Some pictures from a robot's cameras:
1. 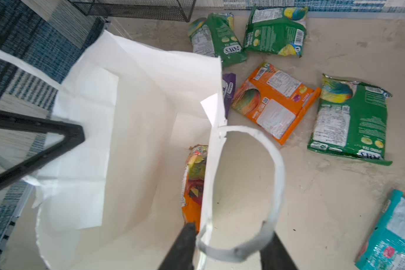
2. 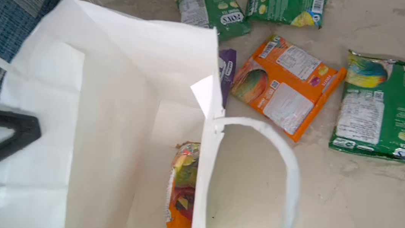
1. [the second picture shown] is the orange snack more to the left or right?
right
